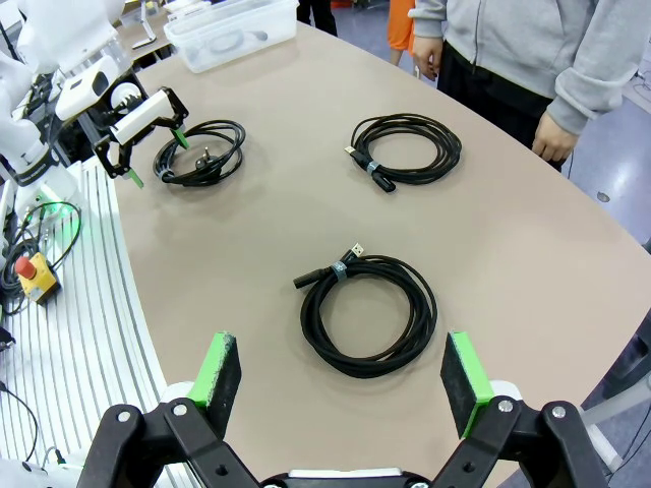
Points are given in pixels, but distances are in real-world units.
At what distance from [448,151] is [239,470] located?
0.512 metres

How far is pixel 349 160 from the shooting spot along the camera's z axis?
1.713 feet

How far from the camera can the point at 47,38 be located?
10.98 inches

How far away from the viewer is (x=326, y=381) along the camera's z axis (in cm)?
34.1

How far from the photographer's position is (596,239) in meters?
0.395

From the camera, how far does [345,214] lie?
0.462 metres

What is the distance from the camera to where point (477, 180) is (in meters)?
0.474

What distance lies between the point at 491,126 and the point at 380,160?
0.213m

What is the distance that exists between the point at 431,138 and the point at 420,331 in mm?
324

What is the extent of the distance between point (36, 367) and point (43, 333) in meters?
0.075

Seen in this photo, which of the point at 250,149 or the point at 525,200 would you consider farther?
the point at 250,149

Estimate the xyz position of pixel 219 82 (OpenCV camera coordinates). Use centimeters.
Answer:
(-24.5, -38.8, 73.4)

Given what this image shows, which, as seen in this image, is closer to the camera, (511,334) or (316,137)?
(511,334)

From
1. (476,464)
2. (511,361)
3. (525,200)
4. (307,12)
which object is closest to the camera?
(476,464)

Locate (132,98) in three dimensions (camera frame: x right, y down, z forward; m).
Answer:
(-0.229, -0.184, 0.358)

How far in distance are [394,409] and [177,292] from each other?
0.284 meters

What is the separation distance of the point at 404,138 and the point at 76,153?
8.017ft

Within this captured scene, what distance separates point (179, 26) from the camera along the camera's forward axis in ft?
2.600

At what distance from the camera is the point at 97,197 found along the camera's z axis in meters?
0.792

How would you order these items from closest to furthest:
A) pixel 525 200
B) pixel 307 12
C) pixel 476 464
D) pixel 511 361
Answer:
pixel 476 464, pixel 511 361, pixel 525 200, pixel 307 12

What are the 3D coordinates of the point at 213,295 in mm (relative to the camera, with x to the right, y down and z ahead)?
(-135, 47, 412)

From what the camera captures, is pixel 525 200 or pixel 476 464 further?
pixel 525 200

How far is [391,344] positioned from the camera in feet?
1.169
